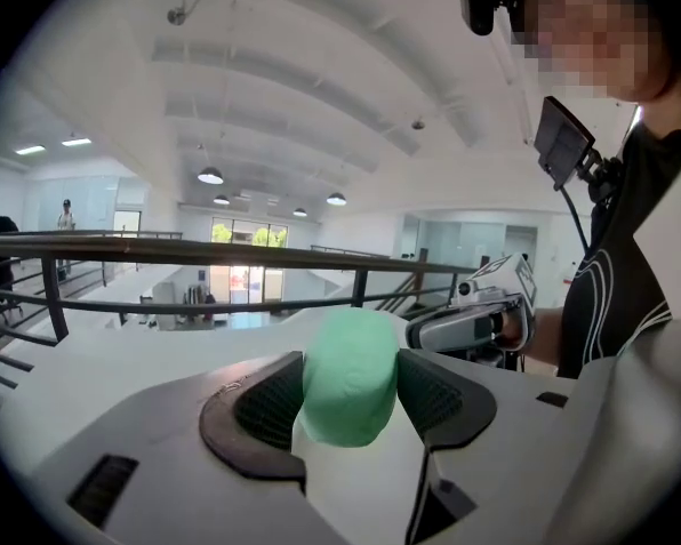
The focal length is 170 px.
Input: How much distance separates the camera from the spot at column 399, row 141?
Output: approximately 307cm
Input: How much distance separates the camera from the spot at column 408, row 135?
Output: approximately 286cm
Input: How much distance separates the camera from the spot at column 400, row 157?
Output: approximately 376cm
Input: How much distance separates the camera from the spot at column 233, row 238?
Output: approximately 590cm
